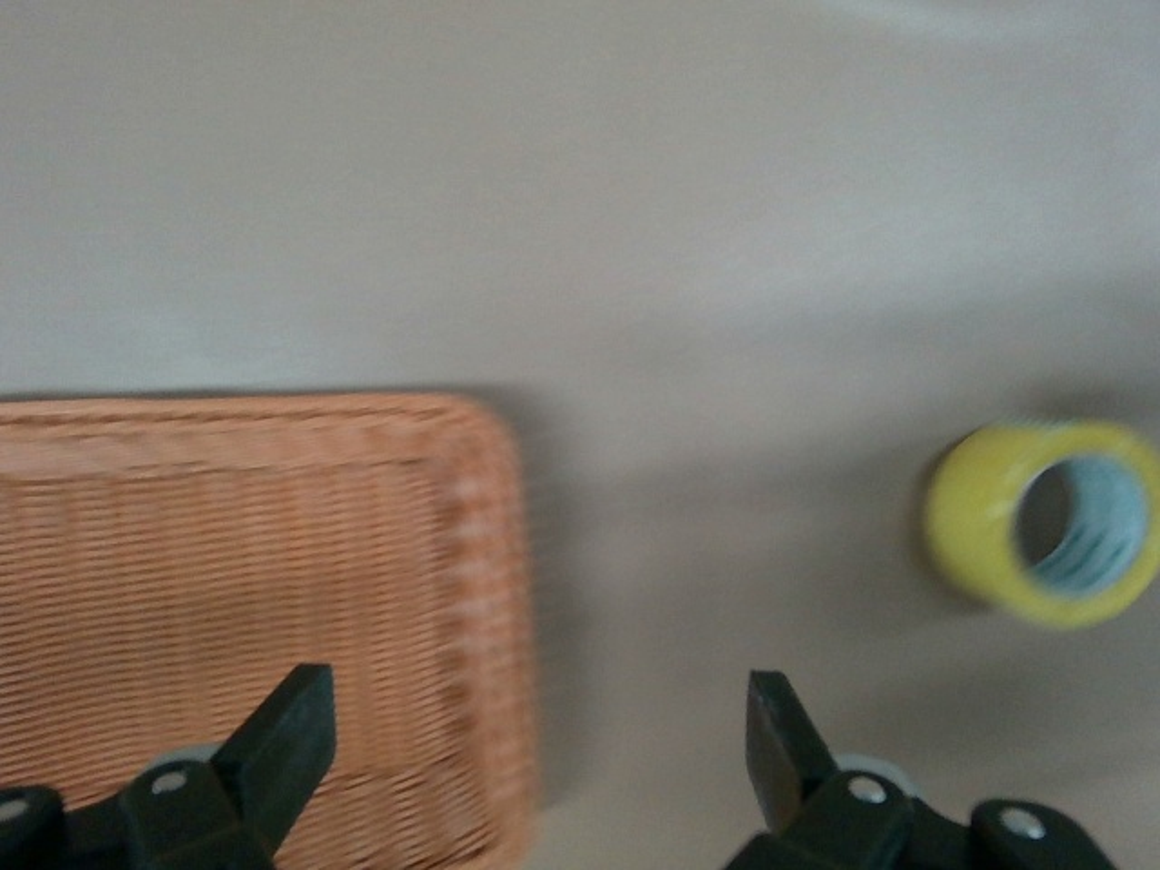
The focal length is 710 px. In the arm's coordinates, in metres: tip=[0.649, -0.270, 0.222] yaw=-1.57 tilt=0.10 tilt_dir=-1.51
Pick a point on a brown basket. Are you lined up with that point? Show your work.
Brown basket: pixel (200, 544)
Spot straight below the gripper: (525, 527)
Error right in the picture ≈ -0.168 m
Error up in the picture ≈ -0.002 m
Picture right, in the arm's axes = (cos(yaw), sin(yaw)) = (cos(-1.57), sin(-1.57)) = (0.001, -1.000)
Picture up, in the arm's axes = (-sin(yaw), cos(yaw)) = (1.000, 0.001)
Move = error right · picture right + error up · picture up = -0.168 · (0.001, -1.000) + (-0.002) · (1.000, 0.001) = (-0.002, 0.168) m
Target = tip + move = (0.649, -0.270) + (-0.002, 0.168) = (0.647, -0.102) m
Length of the move = √((-0.002)² + 0.168²) = 0.168 m
Lined up (within 0.02 m)? 0.168 ≥ 0.02, so no
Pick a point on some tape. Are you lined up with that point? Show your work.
Tape: pixel (1106, 557)
Spot straight below the gripper: (525, 527)
Error right in the picture ≈ 0.307 m
Error up in the picture ≈ -0.021 m
Picture right, in the arm's axes = (cos(yaw), sin(yaw)) = (cos(-1.57), sin(-1.57)) = (0.001, -1.000)
Picture up, in the arm's axes = (-sin(yaw), cos(yaw)) = (1.000, 0.001)
Move = error right · picture right + error up · picture up = 0.307 · (0.001, -1.000) + (-0.021) · (1.000, 0.001) = (-0.021, -0.307) m
Target = tip + move = (0.649, -0.270) + (-0.021, -0.307) = (0.628, -0.577) m
Length of the move = √((-0.021)² + (-0.307)²) = 0.308 m
Lined up (within 0.02 m)? 0.308 ≥ 0.02, so no
